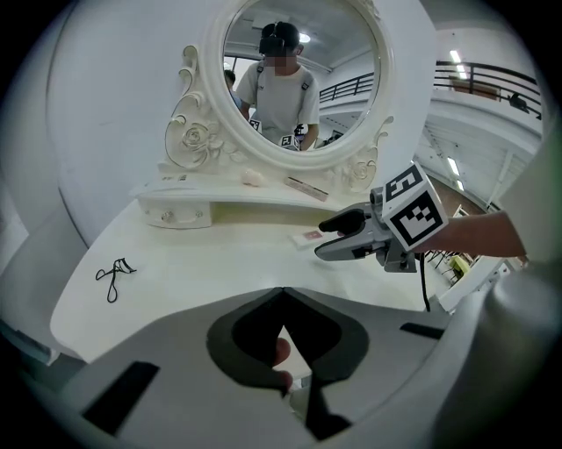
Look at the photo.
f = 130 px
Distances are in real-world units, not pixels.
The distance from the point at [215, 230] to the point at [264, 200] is 13.5cm.
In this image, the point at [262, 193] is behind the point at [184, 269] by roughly 9.9cm.
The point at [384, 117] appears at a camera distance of 28.9cm.
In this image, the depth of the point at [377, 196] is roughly 16.5cm.
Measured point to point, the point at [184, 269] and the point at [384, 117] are 65.6cm apart.
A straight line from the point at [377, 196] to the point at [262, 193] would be 22.3cm long.
